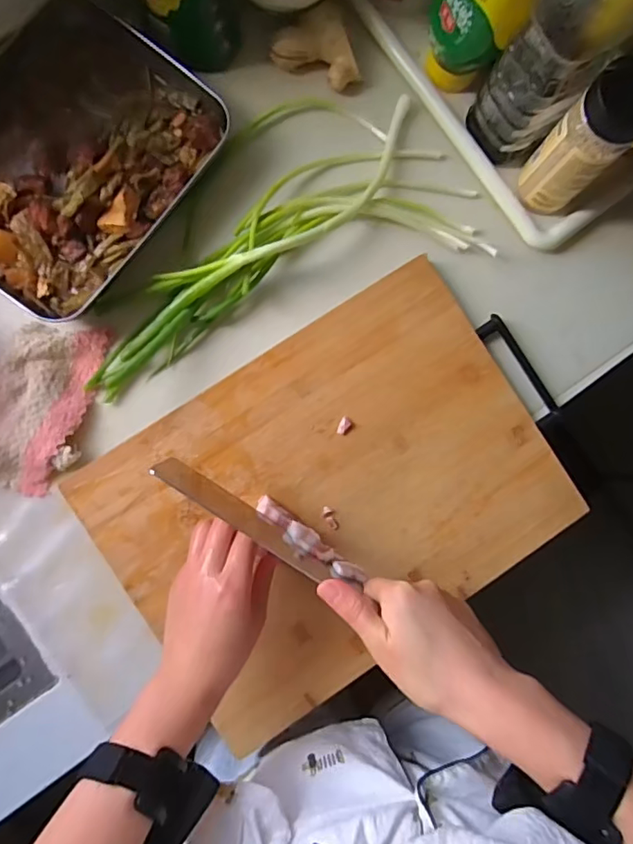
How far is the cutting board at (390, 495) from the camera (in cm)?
50.5
